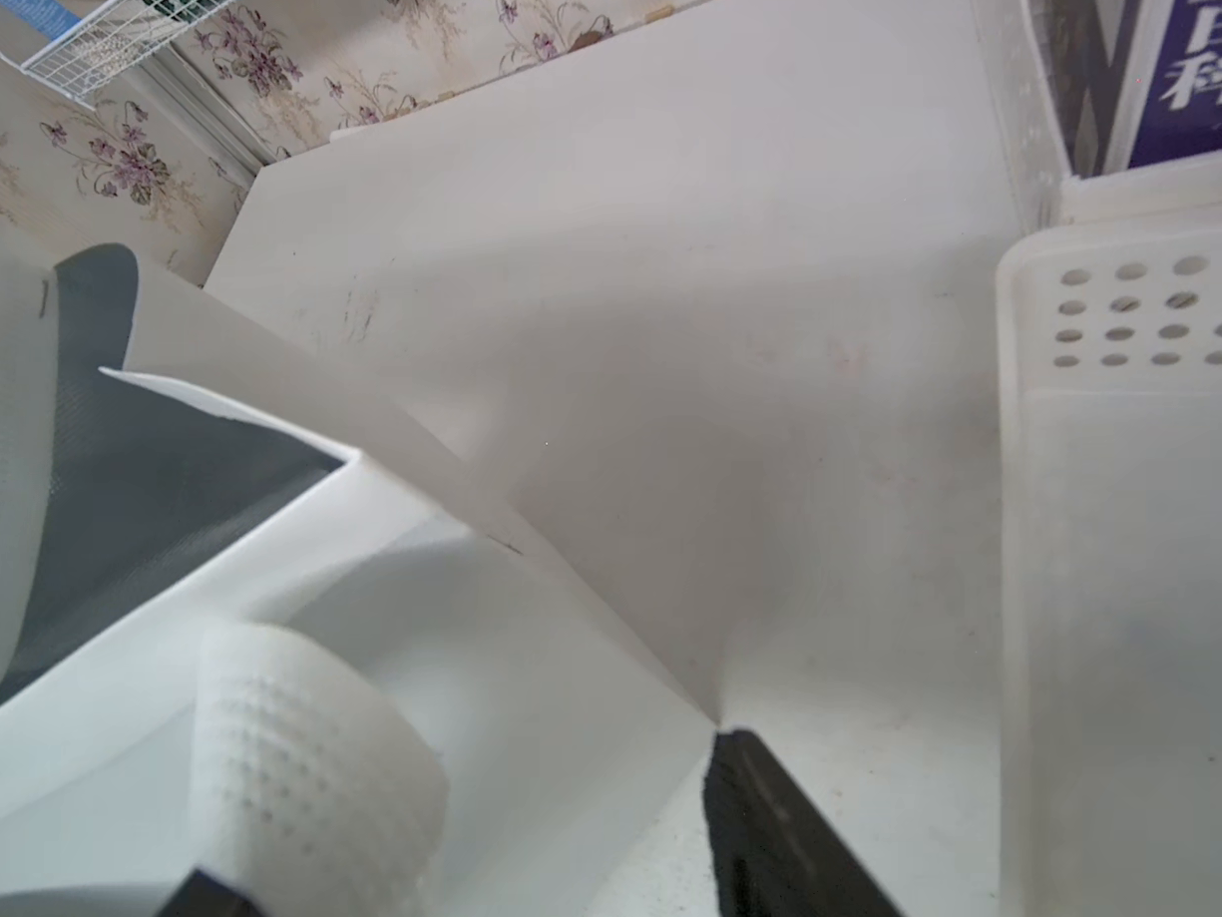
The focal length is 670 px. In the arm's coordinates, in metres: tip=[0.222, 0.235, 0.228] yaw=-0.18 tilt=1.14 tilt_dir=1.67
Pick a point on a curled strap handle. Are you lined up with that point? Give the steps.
Curled strap handle: pixel (317, 752)
Going straight down, the gripper lands at: (519, 764)
Offset right in the picture ≈ -0.009 m
Offset up in the picture ≈ -0.002 m
Picture right, in the arm's axes = (cos(yaw), sin(yaw)) = (cos(-0.18), sin(-0.18)) = (0.984, -0.179)
Picture up, in the arm's axes = (-sin(yaw), cos(yaw)) = (0.179, 0.984)
Move = offset right · picture right + offset up · picture up = -0.009 · (0.984, -0.179) + (-0.002) · (0.179, 0.984) = (-0.009, 0.000) m
Target = tip + move = (0.222, 0.235) + (-0.009, 0.000) = (0.213, 0.235) m
Length of the move = √((-0.009)² + 0.000²) = 0.009 m
Lined up (within 0.02 m)? 0.009 < 0.02, so yes
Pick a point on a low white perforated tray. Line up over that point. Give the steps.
Low white perforated tray: pixel (1207, 325)
Going straight down, the gripper lands at: (519, 764)
Offset right in the picture ≈ 0.172 m
Offset up in the picture ≈ 0.144 m
Picture right, in the arm's axes = (cos(yaw), sin(yaw)) = (cos(-0.18), sin(-0.18)) = (0.984, -0.179)
Picture up, in the arm's axes = (-sin(yaw), cos(yaw)) = (0.179, 0.984)
Move = offset right · picture right + offset up · picture up = 0.172 · (0.984, -0.179) + 0.144 · (0.179, 0.984) = (0.195, 0.111) m
Target = tip + move = (0.222, 0.235) + (0.195, 0.111) = (0.417, 0.346) m
Length of the move = √(0.195² + 0.111²) = 0.224 m
Lined up to begin with (within 0.02 m)? 0.224 ≥ 0.02, so no
